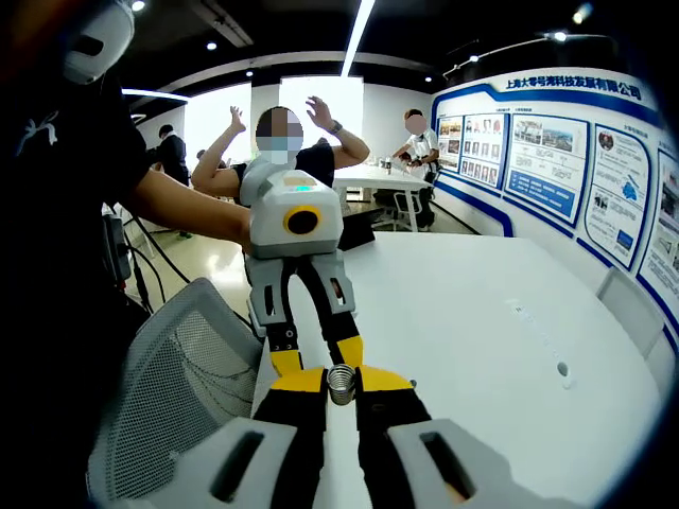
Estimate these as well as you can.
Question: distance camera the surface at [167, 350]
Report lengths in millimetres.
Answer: 205mm

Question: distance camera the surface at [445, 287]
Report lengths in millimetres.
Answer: 532mm

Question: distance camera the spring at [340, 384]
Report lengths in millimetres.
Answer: 106mm

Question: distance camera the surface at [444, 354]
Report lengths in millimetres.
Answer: 350mm

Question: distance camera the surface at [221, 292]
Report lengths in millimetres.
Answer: 1712mm

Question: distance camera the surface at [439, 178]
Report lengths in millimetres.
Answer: 3955mm

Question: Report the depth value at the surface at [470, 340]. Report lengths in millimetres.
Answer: 374mm

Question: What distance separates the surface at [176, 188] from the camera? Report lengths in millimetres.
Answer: 240mm

